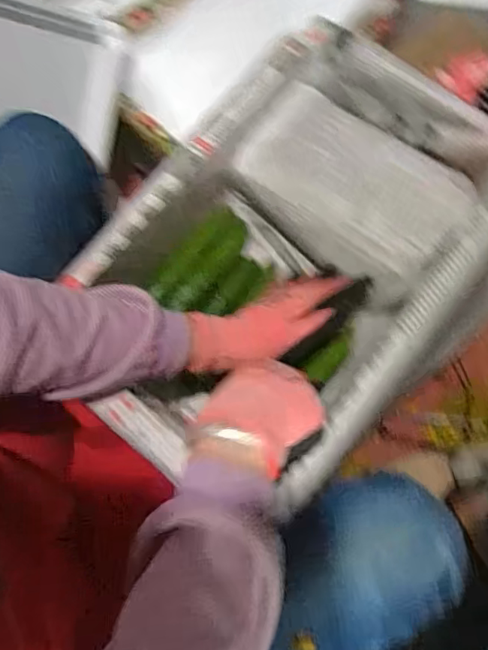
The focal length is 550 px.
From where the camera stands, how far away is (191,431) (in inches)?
14.53

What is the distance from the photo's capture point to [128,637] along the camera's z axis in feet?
1.01

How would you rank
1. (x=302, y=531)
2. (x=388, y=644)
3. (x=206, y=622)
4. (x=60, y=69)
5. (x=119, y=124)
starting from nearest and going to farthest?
(x=206, y=622) → (x=388, y=644) → (x=302, y=531) → (x=60, y=69) → (x=119, y=124)

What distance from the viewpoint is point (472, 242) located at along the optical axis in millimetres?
507

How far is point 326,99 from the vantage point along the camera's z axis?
0.59 metres

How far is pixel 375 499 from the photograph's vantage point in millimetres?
426

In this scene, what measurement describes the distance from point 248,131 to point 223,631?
44.7cm

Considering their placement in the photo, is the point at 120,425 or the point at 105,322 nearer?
the point at 105,322

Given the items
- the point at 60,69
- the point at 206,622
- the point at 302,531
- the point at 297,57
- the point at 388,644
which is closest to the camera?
the point at 206,622

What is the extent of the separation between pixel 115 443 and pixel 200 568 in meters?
0.32

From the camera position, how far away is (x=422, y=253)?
54.2cm

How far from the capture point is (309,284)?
543 mm

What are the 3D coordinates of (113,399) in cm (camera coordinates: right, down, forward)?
(-10.6, 6.1, 46.4)

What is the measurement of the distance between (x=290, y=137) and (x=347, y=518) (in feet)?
1.25

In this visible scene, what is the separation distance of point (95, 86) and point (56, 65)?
5.8 centimetres

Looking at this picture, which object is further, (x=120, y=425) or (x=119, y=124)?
(x=119, y=124)

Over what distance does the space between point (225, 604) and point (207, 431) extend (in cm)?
10.0

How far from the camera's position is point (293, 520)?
1.479ft

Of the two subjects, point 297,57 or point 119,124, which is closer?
point 297,57

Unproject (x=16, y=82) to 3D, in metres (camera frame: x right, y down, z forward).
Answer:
(-0.296, -0.316, 0.724)

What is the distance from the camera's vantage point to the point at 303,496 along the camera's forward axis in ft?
1.50

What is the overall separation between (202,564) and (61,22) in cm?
65.3

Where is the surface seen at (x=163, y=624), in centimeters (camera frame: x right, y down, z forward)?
(-4.3, 16.2, 30.8)
